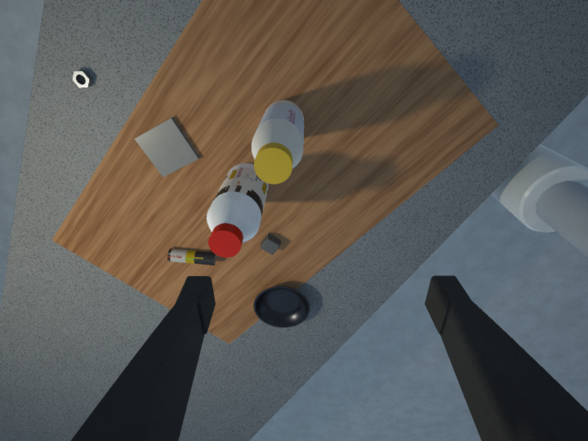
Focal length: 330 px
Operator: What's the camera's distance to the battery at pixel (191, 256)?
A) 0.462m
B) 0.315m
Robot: A
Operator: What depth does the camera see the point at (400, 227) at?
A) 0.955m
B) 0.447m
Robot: B
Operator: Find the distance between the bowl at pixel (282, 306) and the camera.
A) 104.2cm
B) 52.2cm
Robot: B
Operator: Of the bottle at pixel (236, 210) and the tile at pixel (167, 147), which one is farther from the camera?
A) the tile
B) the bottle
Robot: A
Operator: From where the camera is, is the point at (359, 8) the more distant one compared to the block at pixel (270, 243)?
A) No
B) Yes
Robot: A
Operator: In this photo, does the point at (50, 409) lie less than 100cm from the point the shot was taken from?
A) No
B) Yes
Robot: B
